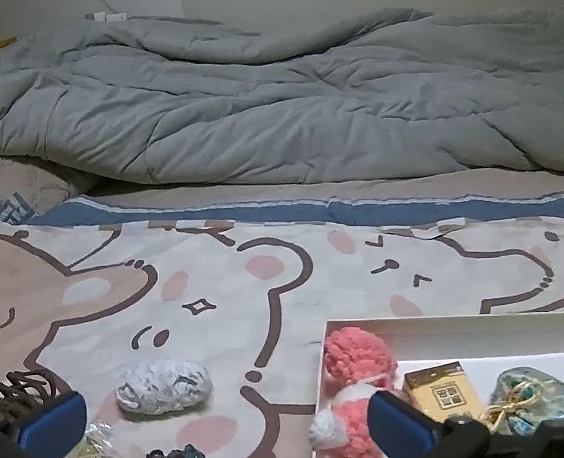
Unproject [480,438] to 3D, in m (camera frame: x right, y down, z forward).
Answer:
(0.043, 0.042, 0.077)

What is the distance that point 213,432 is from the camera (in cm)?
31.8

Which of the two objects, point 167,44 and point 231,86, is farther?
point 167,44

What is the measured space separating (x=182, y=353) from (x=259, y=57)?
0.77m

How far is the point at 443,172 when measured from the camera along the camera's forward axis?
0.73 meters

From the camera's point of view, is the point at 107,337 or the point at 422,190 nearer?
the point at 107,337

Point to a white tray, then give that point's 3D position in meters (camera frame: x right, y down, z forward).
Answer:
(479, 336), at (0.182, 0.091, 0.359)

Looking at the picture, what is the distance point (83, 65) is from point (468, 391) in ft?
2.97

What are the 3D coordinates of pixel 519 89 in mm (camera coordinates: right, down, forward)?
(487, -297, 765)

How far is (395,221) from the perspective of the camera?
58.6cm

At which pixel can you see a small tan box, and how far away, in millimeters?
(444, 396), 306 millimeters

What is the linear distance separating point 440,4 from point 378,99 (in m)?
0.55

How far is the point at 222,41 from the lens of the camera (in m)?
0.97

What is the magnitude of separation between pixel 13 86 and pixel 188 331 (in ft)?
1.92

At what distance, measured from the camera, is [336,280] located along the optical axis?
48.0cm

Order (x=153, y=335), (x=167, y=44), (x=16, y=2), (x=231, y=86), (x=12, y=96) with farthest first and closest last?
(x=16, y=2) > (x=167, y=44) > (x=231, y=86) > (x=12, y=96) > (x=153, y=335)

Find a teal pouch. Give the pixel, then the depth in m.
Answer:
(537, 405), 0.272 m

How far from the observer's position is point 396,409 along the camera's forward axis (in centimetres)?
11.0

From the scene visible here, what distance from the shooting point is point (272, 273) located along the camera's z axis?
0.49 m

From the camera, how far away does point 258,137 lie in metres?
0.73
